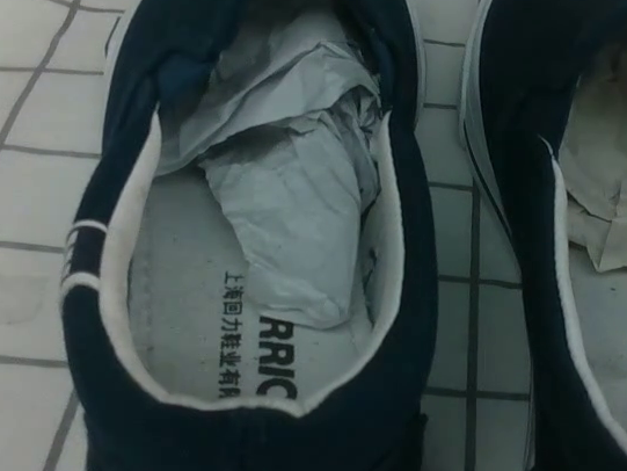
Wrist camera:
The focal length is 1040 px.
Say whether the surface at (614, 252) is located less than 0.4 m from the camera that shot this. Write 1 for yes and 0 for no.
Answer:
1
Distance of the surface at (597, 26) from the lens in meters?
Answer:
0.225 m
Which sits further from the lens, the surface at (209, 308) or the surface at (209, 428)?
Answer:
the surface at (209, 308)
